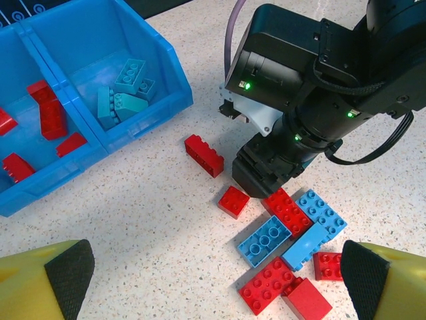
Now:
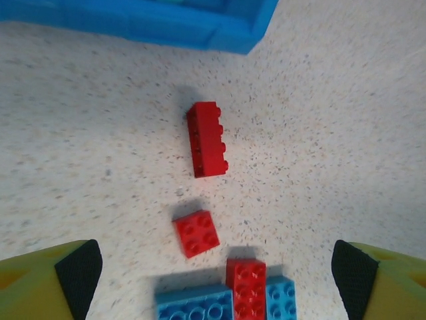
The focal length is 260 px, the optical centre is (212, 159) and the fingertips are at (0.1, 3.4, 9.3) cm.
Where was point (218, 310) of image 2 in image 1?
[276, 231]
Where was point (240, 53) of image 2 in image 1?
[190, 105]
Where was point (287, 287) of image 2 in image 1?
[308, 193]
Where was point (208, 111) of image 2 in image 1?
[193, 140]
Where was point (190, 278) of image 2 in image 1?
[251, 229]
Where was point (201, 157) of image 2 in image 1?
[207, 164]
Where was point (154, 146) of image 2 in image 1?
[182, 178]
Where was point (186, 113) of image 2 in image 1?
[186, 152]
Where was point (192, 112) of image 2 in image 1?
[187, 148]
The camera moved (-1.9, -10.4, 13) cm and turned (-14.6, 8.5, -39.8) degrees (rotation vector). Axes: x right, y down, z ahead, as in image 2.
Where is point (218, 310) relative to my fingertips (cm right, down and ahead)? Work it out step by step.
Match in image 1: (276, 231)
Lens distortion: small
With the camera's turn undone = (276, 231) rotated by (14.6, -8.5, 39.8) degrees = (201, 177)
Shift in y = 177 - 310 = -133 px
Pixels from centre = 177 - 159 = 18 px
Depth = (focal length · move down - pixels from centre · move ahead) / shift = (260 · (-10.4) - 18 · 13) / (-133) = (-2704 - 234) / (-133) = -2938 / (-133) = 22.1 cm
Right of the camera = (x - centre x) · depth / focal length = (218 - 212) · 22.1 / 260 = 0.5 cm
Down from the camera = (y - centre y) · depth / focal length = (310 - 159) · 22.1 / 260 = 12.8 cm
From the fingertips = (right, down, depth) - fingertips = (0.5, 12.8, 22.1) - (0.1, 3.4, 9.3) = (0.4, 9.4, 12.8) cm
Is that point where the fingertips would close? no
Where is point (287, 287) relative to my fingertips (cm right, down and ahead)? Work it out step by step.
Match in image 1: (308, 193)
Lens distortion: small
With the camera's turn undone = (308, 193) rotated by (14.6, -8.5, 39.8) degrees = (248, 169)
Shift in y = 169 - 287 = -118 px
Pixels from centre = 169 - 159 = 10 px
Depth = (focal length · move down - pixels from centre · move ahead) / shift = (260 · (-10.4) - 10 · 13) / (-118) = (-2704 - 130) / (-118) = -2834 / (-118) = 24.0 cm
Right of the camera = (x - centre x) · depth / focal length = (287 - 212) · 24.0 / 260 = 6.9 cm
Down from the camera = (y - centre y) · depth / focal length = (287 - 159) · 24.0 / 260 = 11.8 cm
From the fingertips = (right, down, depth) - fingertips = (6.9, 11.8, 24.0) - (0.1, 3.4, 9.3) = (6.8, 8.4, 14.7) cm
Is that point where the fingertips would close? no
